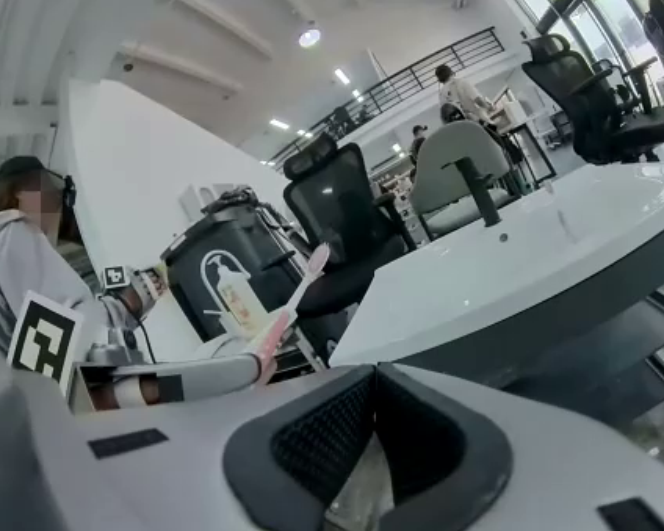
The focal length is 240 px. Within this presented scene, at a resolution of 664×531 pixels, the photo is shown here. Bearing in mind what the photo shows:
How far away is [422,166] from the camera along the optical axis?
2.673ft

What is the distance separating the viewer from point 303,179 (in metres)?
1.316

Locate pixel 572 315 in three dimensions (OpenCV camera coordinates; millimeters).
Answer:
(290, 69, 200)

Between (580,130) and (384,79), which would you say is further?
(384,79)

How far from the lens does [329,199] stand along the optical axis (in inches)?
49.33

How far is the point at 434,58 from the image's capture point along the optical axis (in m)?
4.356

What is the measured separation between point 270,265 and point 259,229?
0.326m

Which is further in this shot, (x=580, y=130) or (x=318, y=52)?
(x=318, y=52)

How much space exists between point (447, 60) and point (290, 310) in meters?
7.145

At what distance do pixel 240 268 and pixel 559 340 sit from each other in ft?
3.656

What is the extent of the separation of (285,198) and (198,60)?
20.702 ft

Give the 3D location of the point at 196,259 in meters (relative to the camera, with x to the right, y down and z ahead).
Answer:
(-0.704, -0.025, 1.189)

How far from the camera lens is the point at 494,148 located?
0.725m

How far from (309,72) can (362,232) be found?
6215 millimetres

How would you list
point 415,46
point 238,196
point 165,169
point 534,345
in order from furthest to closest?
1. point 415,46
2. point 165,169
3. point 238,196
4. point 534,345

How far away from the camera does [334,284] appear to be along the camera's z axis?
1023mm

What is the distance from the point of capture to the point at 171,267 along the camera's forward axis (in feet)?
4.212

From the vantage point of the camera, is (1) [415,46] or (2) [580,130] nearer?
(2) [580,130]

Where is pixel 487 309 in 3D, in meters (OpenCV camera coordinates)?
(0.182, 0.056, 0.242)

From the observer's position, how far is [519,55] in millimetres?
3227

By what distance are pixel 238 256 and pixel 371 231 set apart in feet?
2.241

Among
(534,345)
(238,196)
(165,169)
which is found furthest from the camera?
(165,169)

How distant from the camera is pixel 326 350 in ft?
4.223
